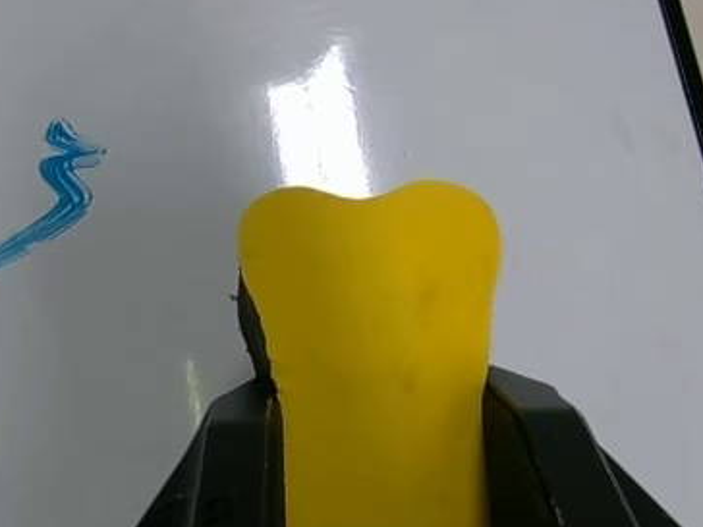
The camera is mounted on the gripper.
<question>Tell me how far into the scene the yellow eraser at (381, 450) sits, measured from the camera. Measure in mm.</question>
<answer>84 millimeters</answer>
<question>how much further back is pixel (358, 47) compared to pixel (168, 485)
Measure in mm.</question>
<answer>90 millimeters</answer>
<question>How much distance lies between pixel (476, 255) and the yellow eraser at (381, 450), point to point? Measure in mm.</question>
<answer>26 millimeters</answer>
<question>distance camera pixel (290, 421)
Measure in mm.</question>
<answer>85 millimeters</answer>
<question>distance from camera to pixel (476, 255)? Measure in mm.</question>
<answer>93 millimeters</answer>
<question>Depth of pixel (472, 479) from the viewer? Measure in mm.</question>
<answer>85 millimeters</answer>
<question>Pixel (518, 172): more than 100 millimeters from the lens or not? Write 1 for yes and 0 for no.</question>
<answer>1</answer>
<question>How far is pixel (101, 112) from where the picture was taken? Measure in mm.</question>
<answer>155 millimeters</answer>
